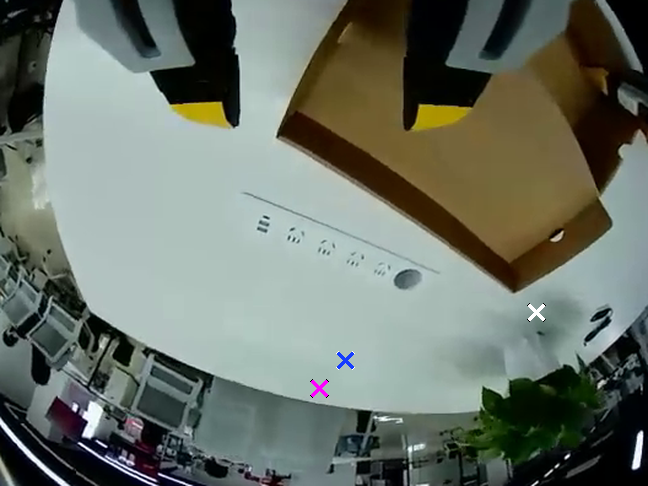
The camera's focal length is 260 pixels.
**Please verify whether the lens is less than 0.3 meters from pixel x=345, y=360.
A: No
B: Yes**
A

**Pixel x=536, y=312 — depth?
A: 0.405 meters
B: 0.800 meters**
A

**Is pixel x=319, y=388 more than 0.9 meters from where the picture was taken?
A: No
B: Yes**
A

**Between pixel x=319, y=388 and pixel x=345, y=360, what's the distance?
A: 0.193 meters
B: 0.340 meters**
A

